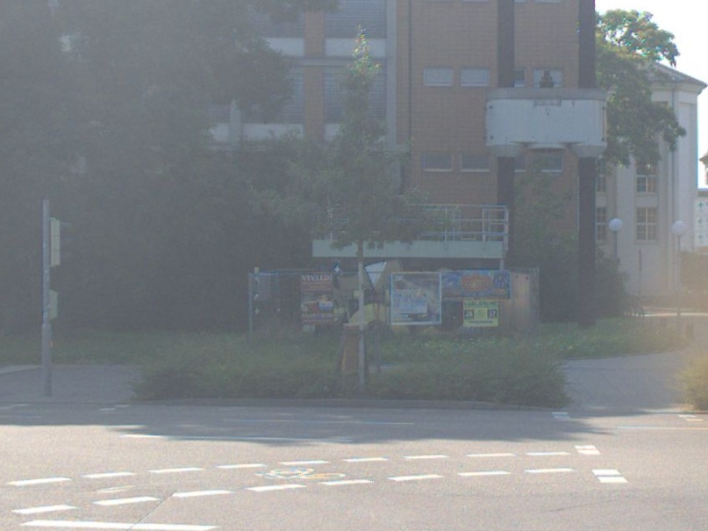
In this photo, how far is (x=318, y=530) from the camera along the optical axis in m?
9.98

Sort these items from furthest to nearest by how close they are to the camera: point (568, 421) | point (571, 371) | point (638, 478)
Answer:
point (571, 371), point (568, 421), point (638, 478)

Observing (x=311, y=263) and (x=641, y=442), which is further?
(x=311, y=263)

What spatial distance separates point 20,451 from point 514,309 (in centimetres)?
2073

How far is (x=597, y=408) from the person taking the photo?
23.1 metres

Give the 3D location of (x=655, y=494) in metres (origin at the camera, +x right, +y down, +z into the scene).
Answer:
(2.54, 1.85, 11.78)

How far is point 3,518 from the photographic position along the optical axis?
1134cm

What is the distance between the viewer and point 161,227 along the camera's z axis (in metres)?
37.2

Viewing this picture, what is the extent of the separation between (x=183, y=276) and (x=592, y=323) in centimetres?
1372

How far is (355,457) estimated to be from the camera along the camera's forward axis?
1536 centimetres

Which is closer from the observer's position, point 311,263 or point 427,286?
point 427,286

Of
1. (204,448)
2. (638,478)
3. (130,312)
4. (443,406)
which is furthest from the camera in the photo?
(130,312)

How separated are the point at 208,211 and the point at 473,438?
20.7m

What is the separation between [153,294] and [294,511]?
33940 millimetres

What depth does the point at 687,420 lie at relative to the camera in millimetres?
20633

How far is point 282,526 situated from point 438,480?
10.3ft

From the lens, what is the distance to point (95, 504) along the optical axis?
39.0ft

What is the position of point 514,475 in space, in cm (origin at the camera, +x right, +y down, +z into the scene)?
(153, 192, 1349)

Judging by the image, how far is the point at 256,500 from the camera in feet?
39.1

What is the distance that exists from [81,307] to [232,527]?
3886 centimetres

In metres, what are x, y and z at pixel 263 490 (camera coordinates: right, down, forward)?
(-0.79, 1.90, 12.82)

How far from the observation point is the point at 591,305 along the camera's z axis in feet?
135

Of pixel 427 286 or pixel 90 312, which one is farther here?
pixel 90 312
